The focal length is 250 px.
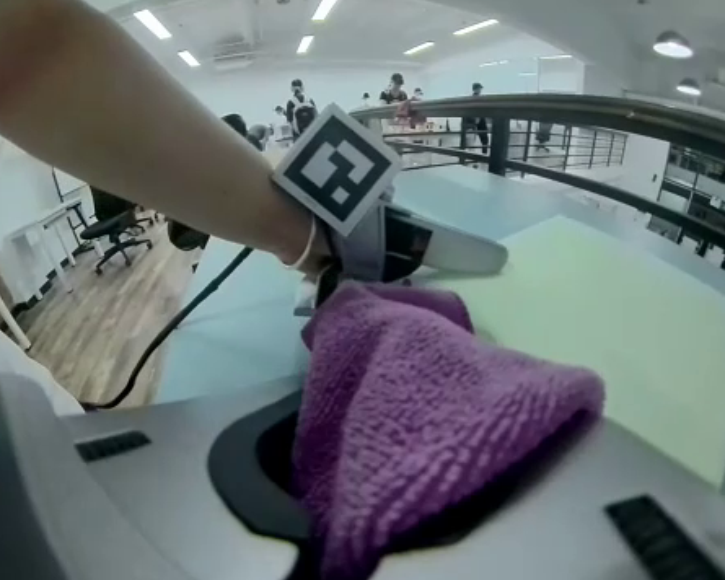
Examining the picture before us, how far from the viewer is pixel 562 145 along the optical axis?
3086mm

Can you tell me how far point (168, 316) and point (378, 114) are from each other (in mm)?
1993

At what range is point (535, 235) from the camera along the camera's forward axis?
0.237m

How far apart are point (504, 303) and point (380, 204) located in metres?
0.113

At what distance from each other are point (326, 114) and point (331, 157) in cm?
2.9

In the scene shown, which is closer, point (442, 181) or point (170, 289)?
point (442, 181)

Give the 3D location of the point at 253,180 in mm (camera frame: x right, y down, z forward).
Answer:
(-68, -65, 133)

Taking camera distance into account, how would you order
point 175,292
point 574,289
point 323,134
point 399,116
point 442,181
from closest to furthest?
point 323,134
point 574,289
point 442,181
point 399,116
point 175,292

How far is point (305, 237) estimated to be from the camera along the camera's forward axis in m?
0.166

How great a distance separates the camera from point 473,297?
172 millimetres

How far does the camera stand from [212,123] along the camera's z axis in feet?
0.356

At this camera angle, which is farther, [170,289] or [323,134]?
[170,289]

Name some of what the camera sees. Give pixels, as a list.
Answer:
- purple cloth (416, 403)

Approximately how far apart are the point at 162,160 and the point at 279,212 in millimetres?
76

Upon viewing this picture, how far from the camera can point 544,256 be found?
0.660 ft

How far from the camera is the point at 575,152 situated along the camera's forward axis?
3169mm

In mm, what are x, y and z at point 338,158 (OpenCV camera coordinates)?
(-16, -80, 137)

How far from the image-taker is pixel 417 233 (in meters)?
0.167
